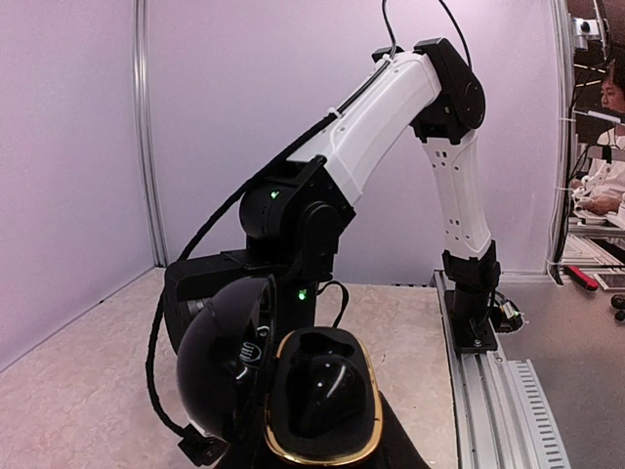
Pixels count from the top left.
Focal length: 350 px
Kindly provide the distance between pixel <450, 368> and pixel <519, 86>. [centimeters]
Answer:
58.8 cm.
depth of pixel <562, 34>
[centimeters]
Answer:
52.2 cm.
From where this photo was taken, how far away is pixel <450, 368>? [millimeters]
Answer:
440 mm.
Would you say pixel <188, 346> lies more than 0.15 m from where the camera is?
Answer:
No.
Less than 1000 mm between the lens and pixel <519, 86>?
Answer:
Yes.
